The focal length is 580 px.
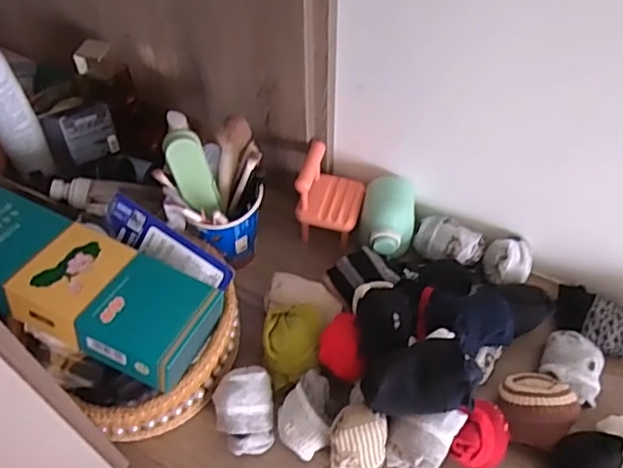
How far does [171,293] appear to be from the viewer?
54.9 cm

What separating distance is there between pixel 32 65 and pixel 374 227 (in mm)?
522

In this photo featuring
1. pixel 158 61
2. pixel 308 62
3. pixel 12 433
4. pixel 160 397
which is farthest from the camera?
pixel 158 61

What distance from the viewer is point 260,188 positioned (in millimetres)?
640

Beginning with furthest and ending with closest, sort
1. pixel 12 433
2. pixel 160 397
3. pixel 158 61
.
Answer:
pixel 158 61
pixel 160 397
pixel 12 433

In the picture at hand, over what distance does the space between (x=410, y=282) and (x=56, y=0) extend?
521 mm

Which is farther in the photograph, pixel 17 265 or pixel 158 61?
pixel 158 61

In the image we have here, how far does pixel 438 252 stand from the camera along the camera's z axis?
26.53 inches

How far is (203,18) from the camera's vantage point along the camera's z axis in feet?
2.042

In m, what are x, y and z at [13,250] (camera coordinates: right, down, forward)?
(-0.275, 0.016, 0.547)

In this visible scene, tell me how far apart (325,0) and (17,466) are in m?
0.455

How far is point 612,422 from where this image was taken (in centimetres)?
56.6

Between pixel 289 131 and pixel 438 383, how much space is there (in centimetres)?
33.4

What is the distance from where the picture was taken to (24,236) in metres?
0.561

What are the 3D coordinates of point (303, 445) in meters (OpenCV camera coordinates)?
(-0.007, 0.203, 0.554)

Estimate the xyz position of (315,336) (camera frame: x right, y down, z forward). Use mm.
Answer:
(4, 105, 591)

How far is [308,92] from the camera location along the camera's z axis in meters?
0.626

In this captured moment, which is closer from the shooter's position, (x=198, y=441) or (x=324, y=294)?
(x=198, y=441)

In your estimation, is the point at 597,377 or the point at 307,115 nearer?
the point at 597,377

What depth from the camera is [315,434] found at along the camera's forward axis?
552mm

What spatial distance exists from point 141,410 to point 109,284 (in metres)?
0.119

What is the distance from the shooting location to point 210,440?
585 mm

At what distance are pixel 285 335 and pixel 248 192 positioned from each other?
0.519 ft
